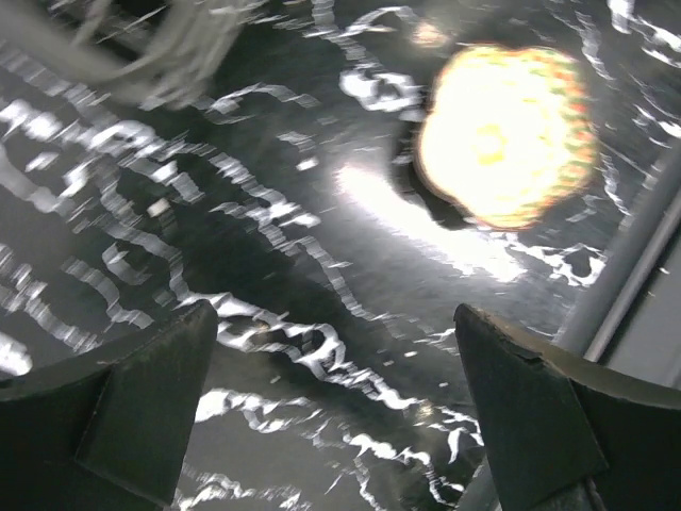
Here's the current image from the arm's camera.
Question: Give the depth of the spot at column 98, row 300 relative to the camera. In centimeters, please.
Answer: around 24.0 centimeters

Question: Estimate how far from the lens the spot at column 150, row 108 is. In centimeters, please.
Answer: around 23.5 centimeters

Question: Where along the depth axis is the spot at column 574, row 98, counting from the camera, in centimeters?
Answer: around 22.3 centimeters

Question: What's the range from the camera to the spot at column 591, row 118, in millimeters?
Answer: around 262 millimeters

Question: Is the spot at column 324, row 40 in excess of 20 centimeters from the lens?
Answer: yep

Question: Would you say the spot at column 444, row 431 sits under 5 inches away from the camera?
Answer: nope

